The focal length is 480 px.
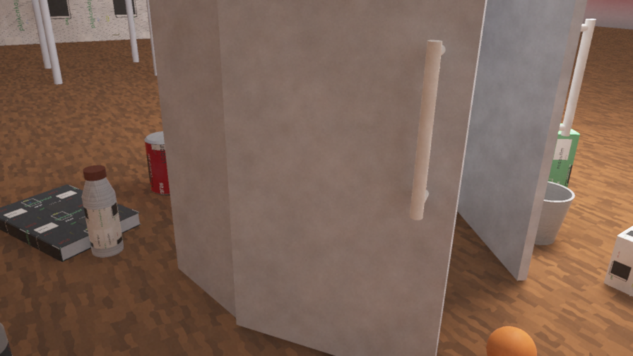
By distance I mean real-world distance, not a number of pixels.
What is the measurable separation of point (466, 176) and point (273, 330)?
0.455 meters

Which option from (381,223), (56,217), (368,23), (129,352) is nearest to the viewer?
(368,23)

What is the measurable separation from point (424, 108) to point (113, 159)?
36.50 inches

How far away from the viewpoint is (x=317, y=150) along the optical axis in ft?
1.516

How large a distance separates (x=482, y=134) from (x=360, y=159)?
1.329 ft

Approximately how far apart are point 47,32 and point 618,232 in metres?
1.889

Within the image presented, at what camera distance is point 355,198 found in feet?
1.523

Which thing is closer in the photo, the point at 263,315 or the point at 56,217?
the point at 263,315

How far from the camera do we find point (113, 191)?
0.719 meters

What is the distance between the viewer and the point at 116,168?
1.065 metres

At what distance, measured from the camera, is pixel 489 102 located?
2.467ft

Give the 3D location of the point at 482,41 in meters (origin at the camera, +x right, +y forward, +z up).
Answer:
(0.265, 0.769, 0.217)

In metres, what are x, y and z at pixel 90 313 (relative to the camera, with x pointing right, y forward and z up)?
(-0.285, 0.611, -0.171)

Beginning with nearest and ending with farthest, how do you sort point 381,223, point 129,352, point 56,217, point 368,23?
point 368,23 → point 381,223 → point 129,352 → point 56,217

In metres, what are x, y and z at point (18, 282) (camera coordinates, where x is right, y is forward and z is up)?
(-0.412, 0.670, -0.144)

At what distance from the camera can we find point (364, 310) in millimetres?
507

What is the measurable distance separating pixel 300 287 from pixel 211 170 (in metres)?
0.167

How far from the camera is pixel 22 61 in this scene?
2.316 meters

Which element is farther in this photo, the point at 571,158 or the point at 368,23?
the point at 571,158

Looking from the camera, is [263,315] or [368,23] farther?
[263,315]

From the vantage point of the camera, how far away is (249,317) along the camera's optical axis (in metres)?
0.579

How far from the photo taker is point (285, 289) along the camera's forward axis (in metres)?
0.540

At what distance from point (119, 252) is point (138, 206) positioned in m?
0.163
